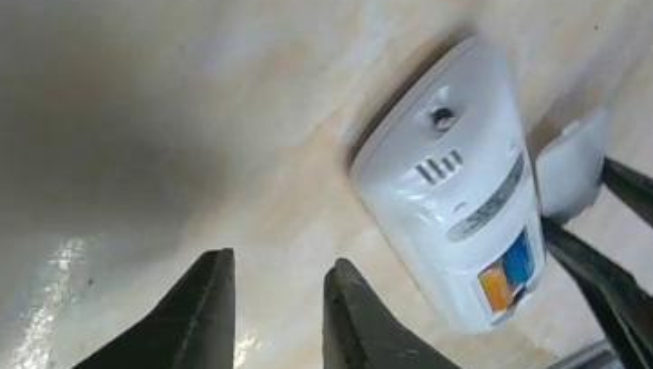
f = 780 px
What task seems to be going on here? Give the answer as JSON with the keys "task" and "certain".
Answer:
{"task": "handling a white device whose compartment is open, perhaps to fit or remove its cover", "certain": false}
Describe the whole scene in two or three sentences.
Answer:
A white plastic device lies on a pale, beige marbled surface, with an orange part and a blue part showing in an opening at one end. A small white piece sits beside it near some dark, thin bars on the right. Two black gripper fingers reach in from the bottom edge.
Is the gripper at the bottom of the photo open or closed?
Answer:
Open
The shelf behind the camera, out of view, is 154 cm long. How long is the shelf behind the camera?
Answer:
154 cm
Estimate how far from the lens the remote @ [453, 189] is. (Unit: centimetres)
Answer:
18.6
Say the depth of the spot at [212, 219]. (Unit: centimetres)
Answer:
15.5
